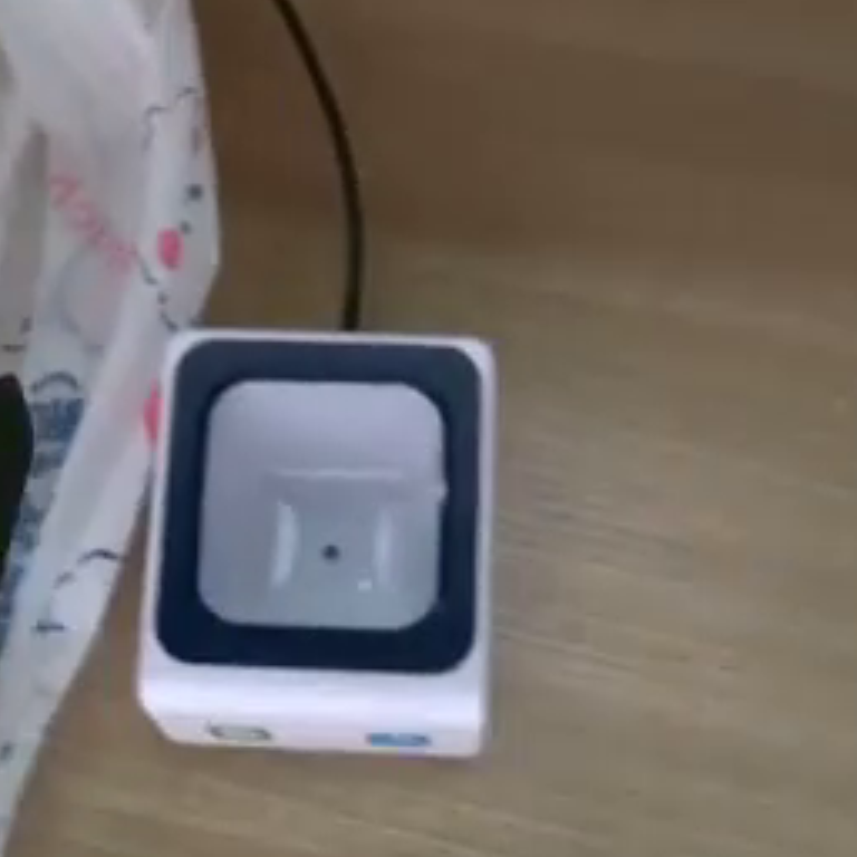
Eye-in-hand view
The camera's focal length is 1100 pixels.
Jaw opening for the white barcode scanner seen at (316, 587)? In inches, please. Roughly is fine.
Roughly 4 inches.
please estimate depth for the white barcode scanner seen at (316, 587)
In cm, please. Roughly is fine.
Roughly 31 centimeters.
